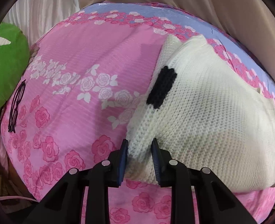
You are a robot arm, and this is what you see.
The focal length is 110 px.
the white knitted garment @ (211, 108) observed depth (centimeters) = 12.2
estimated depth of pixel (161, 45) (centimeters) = 19.9
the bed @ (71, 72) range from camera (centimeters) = 17.1
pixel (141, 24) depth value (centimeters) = 23.4
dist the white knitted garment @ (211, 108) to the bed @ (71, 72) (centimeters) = 23.6
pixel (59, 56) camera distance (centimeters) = 19.2
